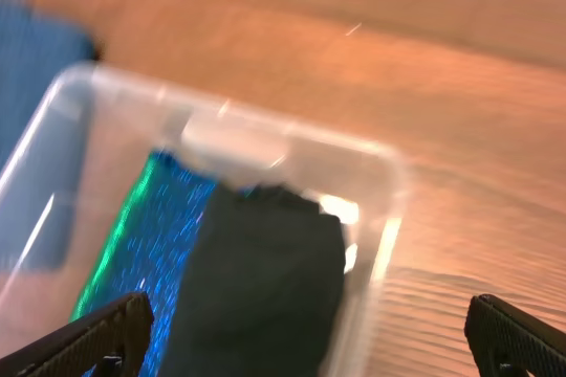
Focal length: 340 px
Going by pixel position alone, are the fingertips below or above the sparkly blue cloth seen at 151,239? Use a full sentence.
The fingertips appear below the sparkly blue cloth seen at 151,239 in the image.
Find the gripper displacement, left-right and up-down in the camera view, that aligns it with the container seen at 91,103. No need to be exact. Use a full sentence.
The alignment correction needed for the container seen at 91,103 in the gripper frame is 18cm to the left and 2cm up.
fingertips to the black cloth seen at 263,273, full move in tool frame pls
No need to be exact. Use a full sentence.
Measured from the fingertips in the gripper's frame, the black cloth seen at 263,273 lies 3cm to the left, 10cm down and 14cm forward.
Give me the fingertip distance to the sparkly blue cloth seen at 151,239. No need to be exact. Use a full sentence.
From the end effector fingertips to the sparkly blue cloth seen at 151,239 it is 28cm.
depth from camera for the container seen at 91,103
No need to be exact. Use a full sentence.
Measured from the camera, the container seen at 91,103 is 27cm away.
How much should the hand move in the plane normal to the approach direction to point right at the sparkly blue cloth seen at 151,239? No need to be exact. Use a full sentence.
The in-plane displacement from the gripper axis to the sparkly blue cloth seen at 151,239 amounts to 15cm to the left and 11cm down.
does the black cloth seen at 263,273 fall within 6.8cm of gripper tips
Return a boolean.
False
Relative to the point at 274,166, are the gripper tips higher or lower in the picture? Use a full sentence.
The gripper tips are lower in the picture.
